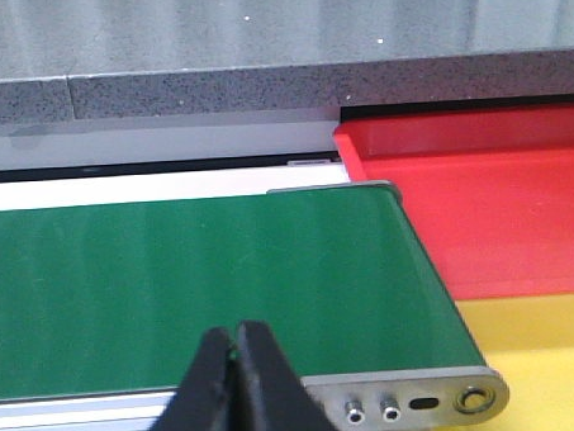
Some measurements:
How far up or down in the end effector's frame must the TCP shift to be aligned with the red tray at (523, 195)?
93mm down
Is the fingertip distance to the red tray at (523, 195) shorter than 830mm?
yes
